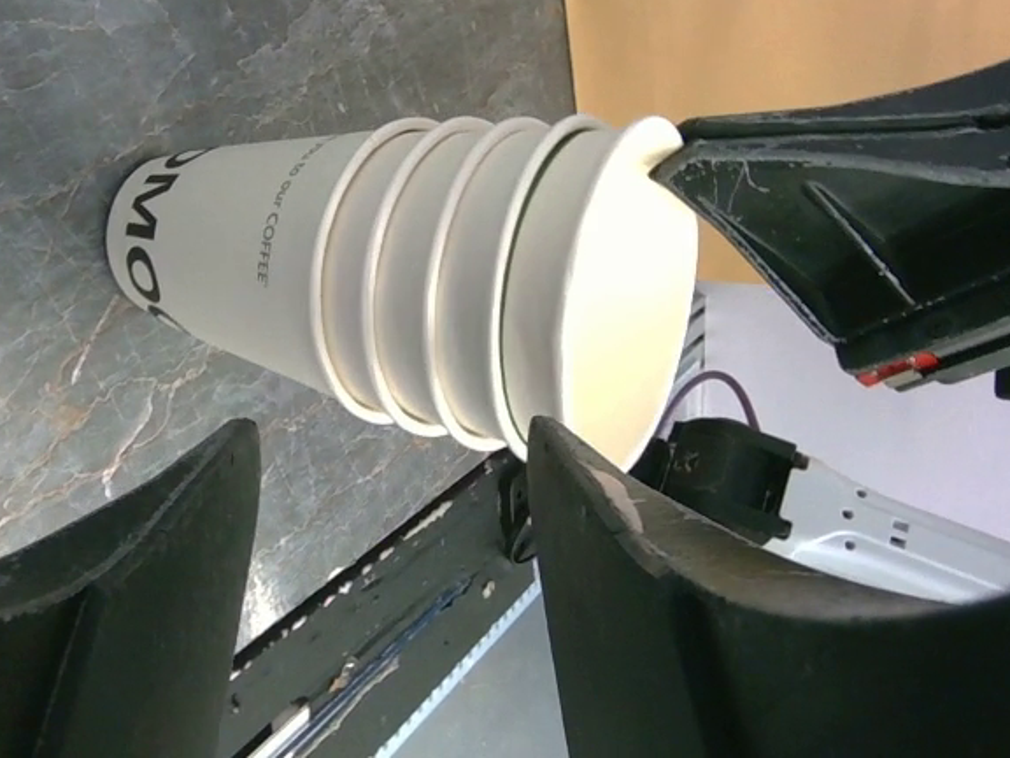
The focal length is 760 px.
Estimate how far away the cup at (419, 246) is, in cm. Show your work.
Actual span ≈ 7.2 cm
Endpoints: (394, 418), (438, 127)
Span in the image = √((438 - 394)² + (418 - 127)²) = 294 px
Distance = focal length · actual span / span in the image = 760 · 7.2 / 294 = 18.6 cm
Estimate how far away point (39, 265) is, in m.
0.25
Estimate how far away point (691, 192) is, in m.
0.20
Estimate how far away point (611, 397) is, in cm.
19.2
